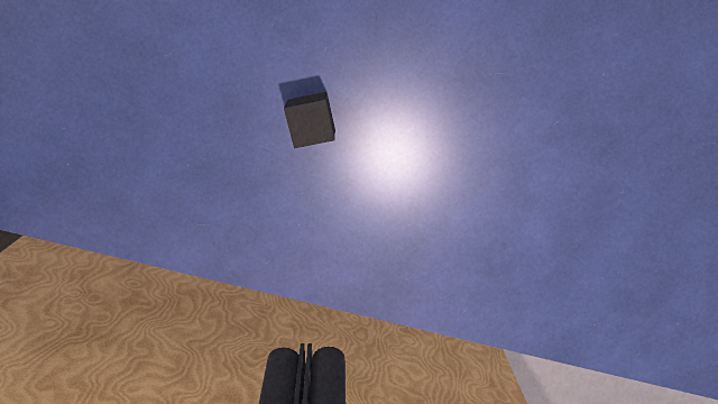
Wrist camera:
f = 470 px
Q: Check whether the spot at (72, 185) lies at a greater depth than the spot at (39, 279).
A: no
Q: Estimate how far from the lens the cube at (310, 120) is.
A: 13.6 inches
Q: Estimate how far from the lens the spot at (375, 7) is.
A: 13.5 inches
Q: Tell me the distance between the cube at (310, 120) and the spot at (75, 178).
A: 8.2 inches
